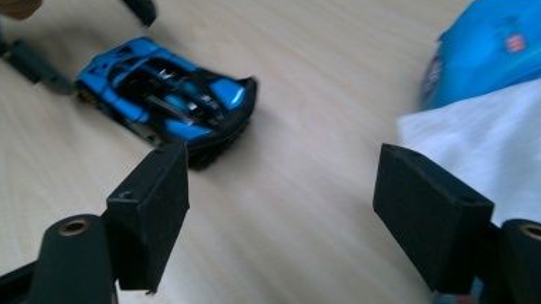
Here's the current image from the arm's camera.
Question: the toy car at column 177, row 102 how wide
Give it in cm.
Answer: 6.1 cm

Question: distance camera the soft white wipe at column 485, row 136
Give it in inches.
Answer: 5.2 in

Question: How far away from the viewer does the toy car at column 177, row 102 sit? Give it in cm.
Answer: 19.7 cm

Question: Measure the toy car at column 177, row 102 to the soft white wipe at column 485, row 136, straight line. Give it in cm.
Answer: 16.3 cm

